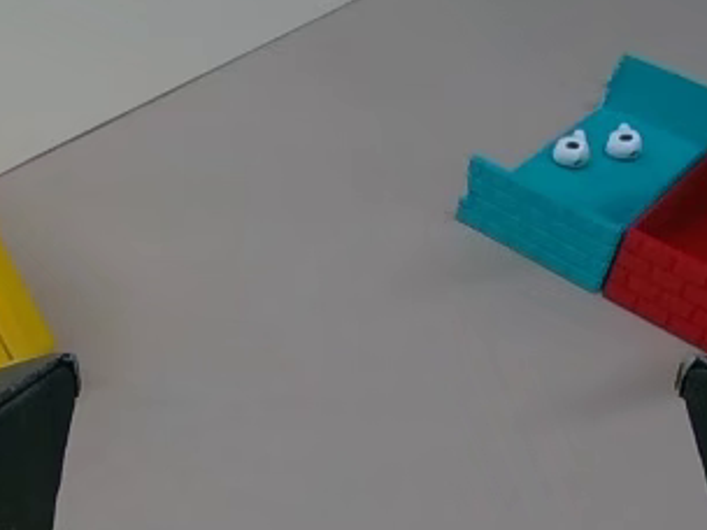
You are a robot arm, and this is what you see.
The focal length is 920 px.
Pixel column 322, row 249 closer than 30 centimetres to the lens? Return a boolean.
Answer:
false
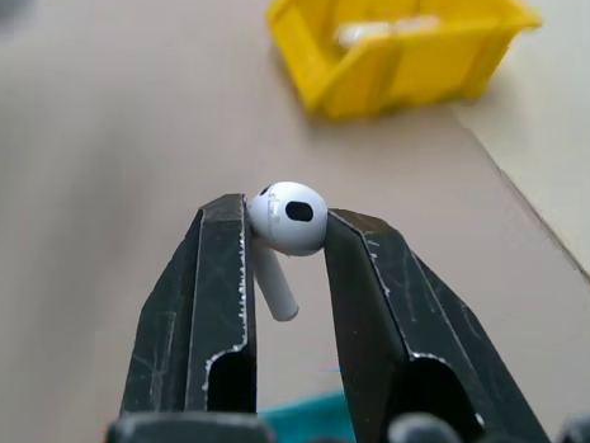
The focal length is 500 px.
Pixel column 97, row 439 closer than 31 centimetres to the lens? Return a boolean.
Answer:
true
